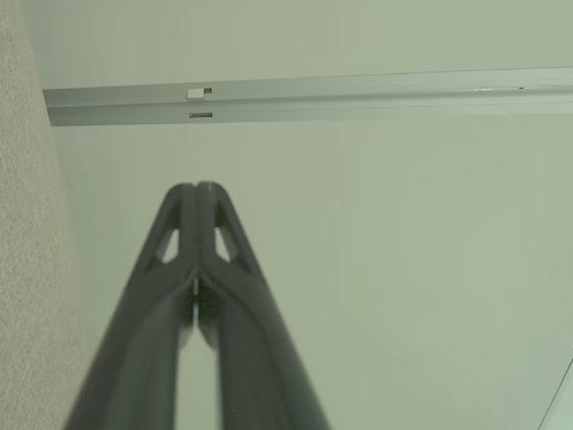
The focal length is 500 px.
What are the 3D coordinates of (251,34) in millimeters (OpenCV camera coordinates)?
(-44, -252, 672)

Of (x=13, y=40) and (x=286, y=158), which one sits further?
(x=286, y=158)

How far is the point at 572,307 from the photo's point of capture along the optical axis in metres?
1.02

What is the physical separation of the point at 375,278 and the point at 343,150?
263 millimetres

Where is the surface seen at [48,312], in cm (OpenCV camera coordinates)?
(-18.8, 7.9, 37.6)

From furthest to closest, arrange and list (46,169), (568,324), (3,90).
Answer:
(568,324)
(46,169)
(3,90)

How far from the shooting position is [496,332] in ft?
3.40

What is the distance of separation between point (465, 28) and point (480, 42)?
0.03 meters

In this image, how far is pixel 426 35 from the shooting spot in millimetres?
700

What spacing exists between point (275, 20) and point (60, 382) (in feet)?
1.69

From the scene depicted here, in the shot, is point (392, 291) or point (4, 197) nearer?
point (4, 197)

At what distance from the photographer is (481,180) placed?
84.0 centimetres

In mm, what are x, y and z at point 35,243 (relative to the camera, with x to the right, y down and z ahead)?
(-186, 22, 349)

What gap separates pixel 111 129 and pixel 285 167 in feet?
0.92

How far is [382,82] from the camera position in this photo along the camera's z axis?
72.4 cm

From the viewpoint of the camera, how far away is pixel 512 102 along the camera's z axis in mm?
760

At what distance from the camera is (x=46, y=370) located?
373mm

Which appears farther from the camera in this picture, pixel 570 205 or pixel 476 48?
pixel 570 205

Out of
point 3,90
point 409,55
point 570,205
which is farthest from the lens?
point 570,205

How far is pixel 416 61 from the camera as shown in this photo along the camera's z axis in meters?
0.72

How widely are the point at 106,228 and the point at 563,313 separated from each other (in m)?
0.84

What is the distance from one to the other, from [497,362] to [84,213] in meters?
0.84

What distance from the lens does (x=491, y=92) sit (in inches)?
29.66
